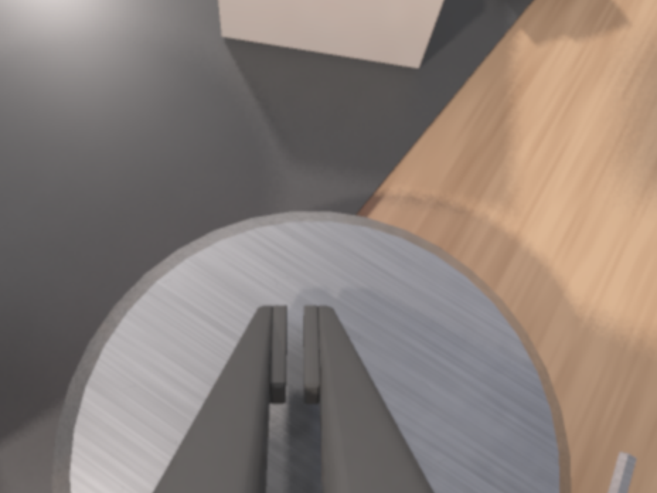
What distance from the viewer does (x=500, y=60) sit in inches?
6.76

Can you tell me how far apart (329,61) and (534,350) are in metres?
0.100

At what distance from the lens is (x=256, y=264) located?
0.100 m

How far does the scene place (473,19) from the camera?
17.5 centimetres

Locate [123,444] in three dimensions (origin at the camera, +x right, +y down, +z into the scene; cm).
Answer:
(-3.1, 3.0, 8.6)

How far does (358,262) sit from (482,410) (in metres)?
0.032

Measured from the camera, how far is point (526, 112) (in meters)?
0.165

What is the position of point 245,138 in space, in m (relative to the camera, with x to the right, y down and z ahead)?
(-0.022, -0.028, 0.150)

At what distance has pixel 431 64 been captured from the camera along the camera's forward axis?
0.166 meters

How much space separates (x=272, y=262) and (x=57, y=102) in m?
0.088

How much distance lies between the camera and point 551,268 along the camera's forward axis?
14.7 centimetres

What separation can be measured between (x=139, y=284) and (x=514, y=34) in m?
0.137

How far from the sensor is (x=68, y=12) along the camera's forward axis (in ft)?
0.526

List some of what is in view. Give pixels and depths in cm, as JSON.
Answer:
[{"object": "can", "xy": [408, 344], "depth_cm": 9.7}]

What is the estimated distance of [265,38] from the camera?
0.160 m
